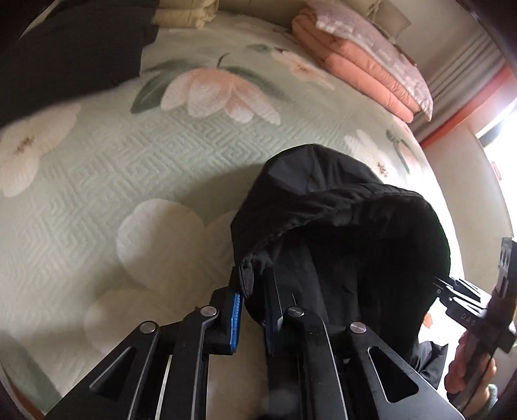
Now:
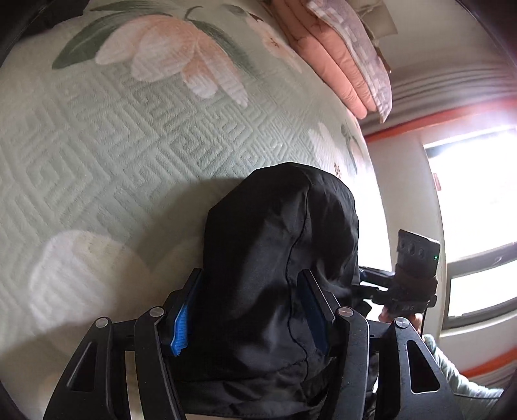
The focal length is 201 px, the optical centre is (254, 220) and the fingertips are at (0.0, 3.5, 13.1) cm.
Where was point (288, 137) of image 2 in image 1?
[322, 143]
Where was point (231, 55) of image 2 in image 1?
[262, 88]
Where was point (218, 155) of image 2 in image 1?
[257, 158]
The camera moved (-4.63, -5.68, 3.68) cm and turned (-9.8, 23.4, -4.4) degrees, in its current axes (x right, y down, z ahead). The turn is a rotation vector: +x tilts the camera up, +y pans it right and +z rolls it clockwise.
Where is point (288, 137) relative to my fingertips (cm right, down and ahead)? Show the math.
Match in image 1: (322, 143)
Lens distortion: too large to triangulate
Depth ~ 24.8 cm
Right of the camera ~ 4.5 cm
Down from the camera ~ -11.0 cm
From the fingertips = (right, down, depth) - fingertips = (4.5, -11.0, 24.8) - (0.0, 3.5, 13.1) = (4.5, -14.5, 11.7) cm
If I closed now, would that point be between the fingertips? no
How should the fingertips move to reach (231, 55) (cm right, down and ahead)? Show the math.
Match in image 1: (262, 88)
Lens distortion: too large to triangulate
Depth ~ 19.8 cm
Right of the camera ~ -3.0 cm
Down from the camera ~ -21.8 cm
From the fingertips = (right, down, depth) - fingertips = (-3.0, -21.8, 19.8) - (0.0, 3.5, 13.1) = (-3.0, -25.3, 6.7) cm
If I closed now, would that point be between the fingertips? no
